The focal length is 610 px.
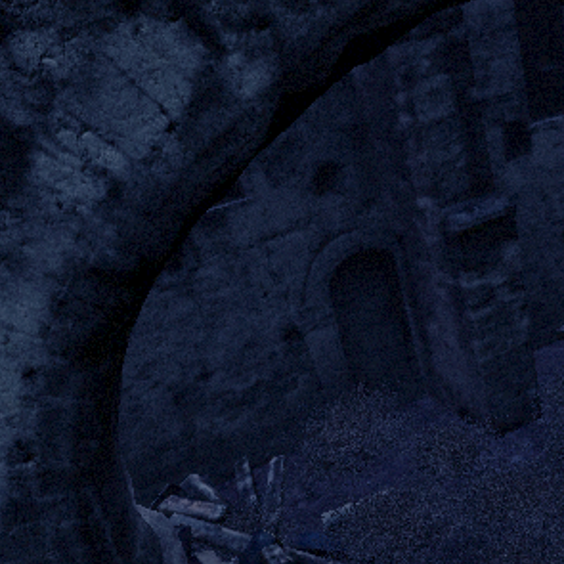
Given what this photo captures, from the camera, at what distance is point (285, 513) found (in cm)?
525

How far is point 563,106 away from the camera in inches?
302

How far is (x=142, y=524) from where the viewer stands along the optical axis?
8.82 ft

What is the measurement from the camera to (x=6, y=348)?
2.13 m

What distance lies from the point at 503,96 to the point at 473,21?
822 mm

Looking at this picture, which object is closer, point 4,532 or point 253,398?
point 4,532

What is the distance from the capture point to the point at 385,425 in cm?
617

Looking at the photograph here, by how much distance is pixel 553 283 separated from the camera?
24.6 feet

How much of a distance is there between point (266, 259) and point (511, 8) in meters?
3.75

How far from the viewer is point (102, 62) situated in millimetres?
2053

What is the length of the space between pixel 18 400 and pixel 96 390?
255 mm

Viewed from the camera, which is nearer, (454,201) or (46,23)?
(46,23)

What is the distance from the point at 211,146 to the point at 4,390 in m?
1.08

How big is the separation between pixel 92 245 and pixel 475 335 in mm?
4299

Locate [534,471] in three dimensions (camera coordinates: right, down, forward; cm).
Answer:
(206, 154, 461)

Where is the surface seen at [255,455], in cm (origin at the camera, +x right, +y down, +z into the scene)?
(-29, 199, 674)

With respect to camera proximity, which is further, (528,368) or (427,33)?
(528,368)

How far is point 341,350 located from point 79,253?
16.4 feet

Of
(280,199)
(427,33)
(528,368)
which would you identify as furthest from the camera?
(280,199)

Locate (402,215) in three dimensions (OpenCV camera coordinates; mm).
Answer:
(1258, -636, 6367)

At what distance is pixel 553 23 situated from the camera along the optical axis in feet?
24.6

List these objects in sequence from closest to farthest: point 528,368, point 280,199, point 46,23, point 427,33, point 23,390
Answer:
point 46,23
point 23,390
point 427,33
point 528,368
point 280,199

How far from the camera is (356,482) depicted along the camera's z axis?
5842 mm
